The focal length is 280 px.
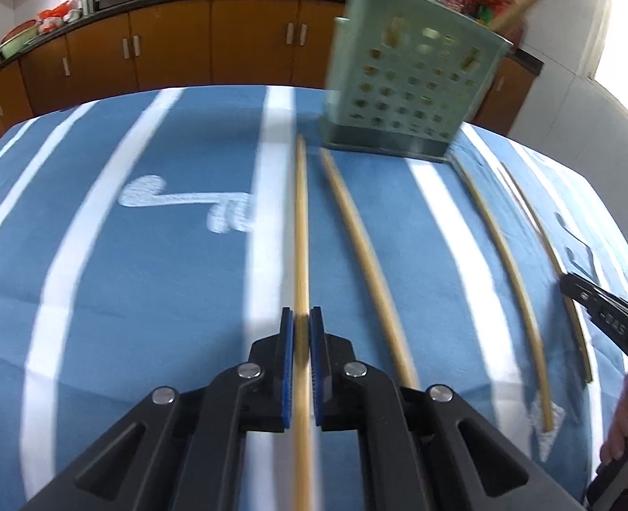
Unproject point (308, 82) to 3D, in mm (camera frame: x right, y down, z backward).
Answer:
(-18, -849, -1176)

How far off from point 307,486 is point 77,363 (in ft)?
0.413

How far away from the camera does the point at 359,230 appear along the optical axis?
0.168 meters

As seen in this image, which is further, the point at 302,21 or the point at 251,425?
the point at 302,21

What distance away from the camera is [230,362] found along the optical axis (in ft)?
0.385

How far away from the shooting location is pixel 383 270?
0.530 ft

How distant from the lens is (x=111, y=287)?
4.90 inches

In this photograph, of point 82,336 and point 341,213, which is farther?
point 341,213

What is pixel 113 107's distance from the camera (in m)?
0.234

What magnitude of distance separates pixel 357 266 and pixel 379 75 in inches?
5.62

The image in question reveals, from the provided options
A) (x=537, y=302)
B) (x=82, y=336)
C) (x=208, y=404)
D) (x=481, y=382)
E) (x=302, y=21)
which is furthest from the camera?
(x=302, y=21)

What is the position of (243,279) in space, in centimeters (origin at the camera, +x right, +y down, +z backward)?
(-3.7, 1.3, -14.3)

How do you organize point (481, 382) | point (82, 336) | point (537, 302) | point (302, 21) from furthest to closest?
point (302, 21), point (537, 302), point (481, 382), point (82, 336)

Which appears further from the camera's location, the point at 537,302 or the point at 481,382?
the point at 537,302

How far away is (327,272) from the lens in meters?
0.155

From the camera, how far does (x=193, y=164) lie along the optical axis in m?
0.190

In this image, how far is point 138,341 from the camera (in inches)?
4.43

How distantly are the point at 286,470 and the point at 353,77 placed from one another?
241mm

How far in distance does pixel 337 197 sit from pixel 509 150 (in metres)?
0.352

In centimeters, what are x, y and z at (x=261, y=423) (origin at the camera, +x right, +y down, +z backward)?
(-1.4, 4.5, -6.5)

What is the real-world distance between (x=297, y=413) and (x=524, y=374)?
149 millimetres

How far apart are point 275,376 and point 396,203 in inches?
6.31

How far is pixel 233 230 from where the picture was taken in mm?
161
